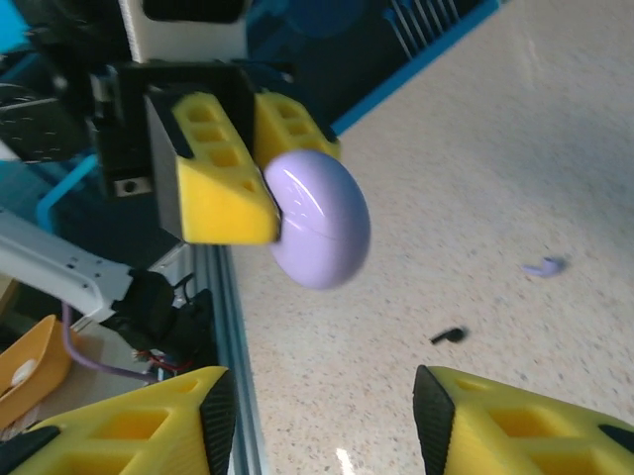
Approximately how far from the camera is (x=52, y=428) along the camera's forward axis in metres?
0.06

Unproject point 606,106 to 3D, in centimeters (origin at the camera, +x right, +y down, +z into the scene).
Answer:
(31.4, -14.7, 41.8)

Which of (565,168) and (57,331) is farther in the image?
(57,331)

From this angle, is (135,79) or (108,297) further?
(108,297)

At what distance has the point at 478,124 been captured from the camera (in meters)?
0.52

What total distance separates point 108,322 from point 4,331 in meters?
1.44

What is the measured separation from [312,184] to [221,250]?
2.022ft

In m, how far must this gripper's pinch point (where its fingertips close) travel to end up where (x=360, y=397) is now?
0.31

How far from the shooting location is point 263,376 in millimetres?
468

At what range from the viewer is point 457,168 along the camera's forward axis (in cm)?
49.1

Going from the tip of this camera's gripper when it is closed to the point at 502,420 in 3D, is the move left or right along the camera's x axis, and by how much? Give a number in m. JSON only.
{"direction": "right", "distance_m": 0.032}

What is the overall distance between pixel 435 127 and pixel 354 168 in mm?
137

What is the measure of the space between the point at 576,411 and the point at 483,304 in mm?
321

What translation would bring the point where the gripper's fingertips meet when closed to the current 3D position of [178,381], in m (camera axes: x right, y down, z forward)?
(-0.030, -0.005, -0.013)

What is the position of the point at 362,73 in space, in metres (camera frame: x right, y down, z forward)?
(0.084, -0.323, 0.743)

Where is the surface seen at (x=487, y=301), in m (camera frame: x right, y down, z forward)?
(0.160, 0.056, 0.364)

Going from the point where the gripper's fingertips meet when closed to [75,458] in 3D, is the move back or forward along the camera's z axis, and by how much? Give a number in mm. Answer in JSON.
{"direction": "back", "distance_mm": 36}

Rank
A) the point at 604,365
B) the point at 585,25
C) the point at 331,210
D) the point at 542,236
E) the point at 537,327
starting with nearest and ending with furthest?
the point at 331,210, the point at 604,365, the point at 537,327, the point at 542,236, the point at 585,25

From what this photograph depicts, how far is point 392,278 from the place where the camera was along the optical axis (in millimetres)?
445

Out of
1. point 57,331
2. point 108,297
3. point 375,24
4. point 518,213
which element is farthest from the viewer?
point 57,331

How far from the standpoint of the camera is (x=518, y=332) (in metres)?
0.33

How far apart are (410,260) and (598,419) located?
1.272ft

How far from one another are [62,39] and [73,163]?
1.916 ft

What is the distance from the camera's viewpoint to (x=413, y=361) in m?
0.37

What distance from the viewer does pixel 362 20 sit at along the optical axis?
27.12 inches

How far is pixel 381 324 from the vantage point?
0.42m

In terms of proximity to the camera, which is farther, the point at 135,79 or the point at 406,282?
the point at 406,282
